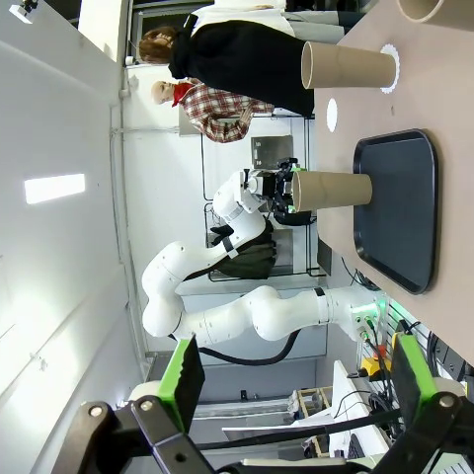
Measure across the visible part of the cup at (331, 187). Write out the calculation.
Real size ≈ 7.1 cm
Edges: (330, 172), (334, 207)
Apparent size = √((334 − 330)² + (207 − 172)²) = 35 px
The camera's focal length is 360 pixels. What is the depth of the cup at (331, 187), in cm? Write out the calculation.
Distance from the camera = focal length × real size ÷ apparent size = 360 × 7.1 ÷ 35 = 73.0 cm
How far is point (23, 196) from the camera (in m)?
2.158
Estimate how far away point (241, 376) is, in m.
4.489
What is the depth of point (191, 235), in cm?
442.5
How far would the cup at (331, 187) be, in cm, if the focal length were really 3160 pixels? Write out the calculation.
Distance from the camera = focal length × real size ÷ apparent size = 3160 × 7.1 ÷ 35 = 641.0 cm
